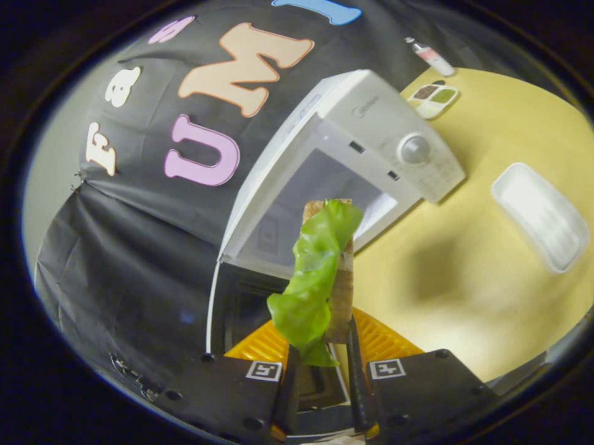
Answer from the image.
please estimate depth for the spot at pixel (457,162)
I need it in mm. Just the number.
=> 206
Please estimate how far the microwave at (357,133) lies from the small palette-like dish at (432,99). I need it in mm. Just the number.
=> 408
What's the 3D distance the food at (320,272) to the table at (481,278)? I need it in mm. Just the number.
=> 246
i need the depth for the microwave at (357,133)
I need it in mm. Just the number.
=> 187
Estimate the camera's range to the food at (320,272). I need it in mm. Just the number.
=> 100
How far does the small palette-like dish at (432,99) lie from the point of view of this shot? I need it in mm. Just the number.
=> 327
